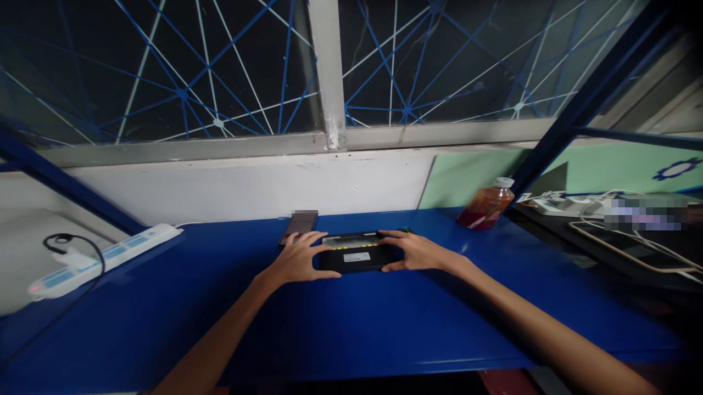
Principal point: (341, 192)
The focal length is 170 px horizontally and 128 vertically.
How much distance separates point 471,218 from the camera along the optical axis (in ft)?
1.405

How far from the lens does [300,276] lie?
296mm

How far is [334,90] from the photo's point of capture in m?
0.367

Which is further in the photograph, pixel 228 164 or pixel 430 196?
pixel 430 196

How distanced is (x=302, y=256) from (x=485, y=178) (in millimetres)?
543

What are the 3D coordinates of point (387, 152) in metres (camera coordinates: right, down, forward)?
(0.122, -0.143, 0.451)

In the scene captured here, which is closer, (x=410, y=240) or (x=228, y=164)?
(x=410, y=240)

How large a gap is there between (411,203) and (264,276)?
0.457 meters

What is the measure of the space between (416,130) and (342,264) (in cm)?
49.4

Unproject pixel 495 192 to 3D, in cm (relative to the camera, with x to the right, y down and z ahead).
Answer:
(34.5, -0.3, 38.1)

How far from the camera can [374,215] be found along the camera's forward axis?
554mm

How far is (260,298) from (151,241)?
44.8 centimetres

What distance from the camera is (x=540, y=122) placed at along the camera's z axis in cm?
49.0

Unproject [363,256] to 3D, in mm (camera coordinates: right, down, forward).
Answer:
(46, 179, 362)

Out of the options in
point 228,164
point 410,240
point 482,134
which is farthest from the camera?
point 482,134

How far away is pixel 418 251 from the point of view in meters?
0.304

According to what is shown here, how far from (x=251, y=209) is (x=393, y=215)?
448 millimetres

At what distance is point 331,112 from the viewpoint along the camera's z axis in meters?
0.397

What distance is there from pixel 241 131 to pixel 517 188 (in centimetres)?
77.4

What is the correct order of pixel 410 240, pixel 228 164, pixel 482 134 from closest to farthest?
pixel 410 240, pixel 228 164, pixel 482 134

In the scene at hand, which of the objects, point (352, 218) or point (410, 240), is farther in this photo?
point (352, 218)

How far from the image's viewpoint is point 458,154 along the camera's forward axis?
420 millimetres

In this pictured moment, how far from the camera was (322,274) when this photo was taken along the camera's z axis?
0.317 m
